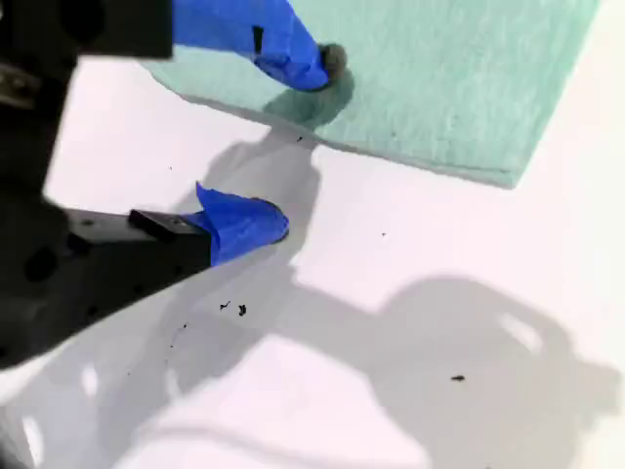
Of point column 176, row 149 and point column 344, row 394, the lower depth value goes to point column 344, row 394.
The range from the camera to point column 104, row 191 is 19.1 cm.
Point column 83, row 154 appears at a camera distance of 20.0 cm.
In the real scene, point column 288, row 100 and point column 222, row 274 are separated by 7.8 cm, point to point.
